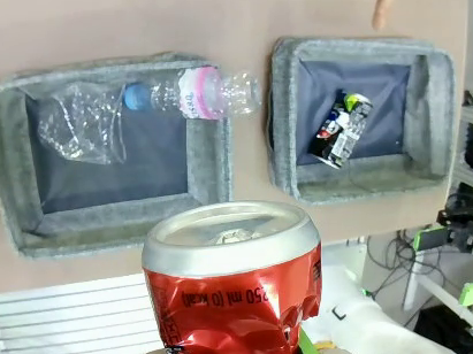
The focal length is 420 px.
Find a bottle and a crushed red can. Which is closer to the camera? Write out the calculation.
Bottle: at (197, 91), depth ≈ 43.7 cm
Crushed red can: at (233, 269), depth ≈ 10.3 cm
Depths: 10.3 < 43.7
Closer: crushed red can
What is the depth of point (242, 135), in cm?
58.5
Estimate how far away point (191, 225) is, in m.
0.122
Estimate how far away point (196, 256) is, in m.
0.106
